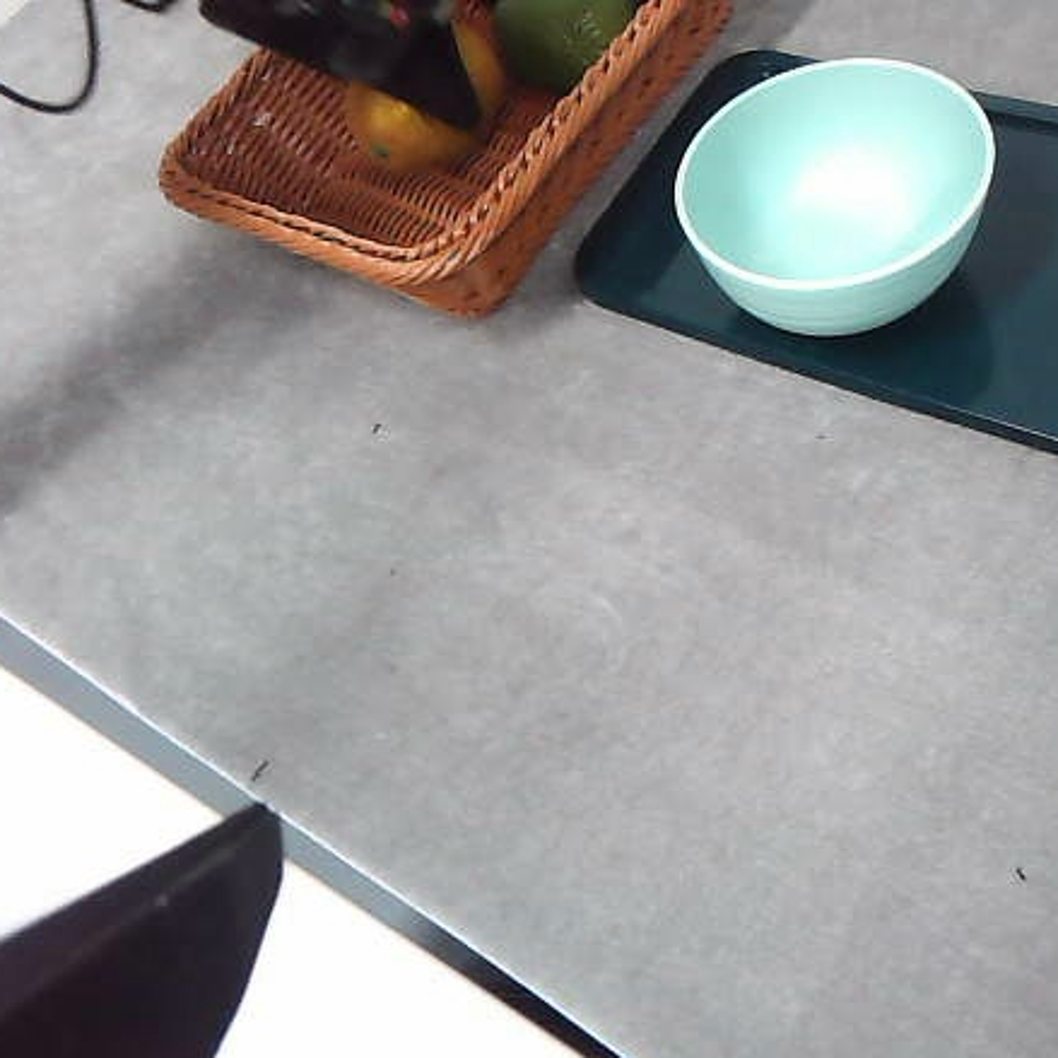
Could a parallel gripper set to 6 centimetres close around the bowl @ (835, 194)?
no
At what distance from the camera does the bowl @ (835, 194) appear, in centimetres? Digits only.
46.7
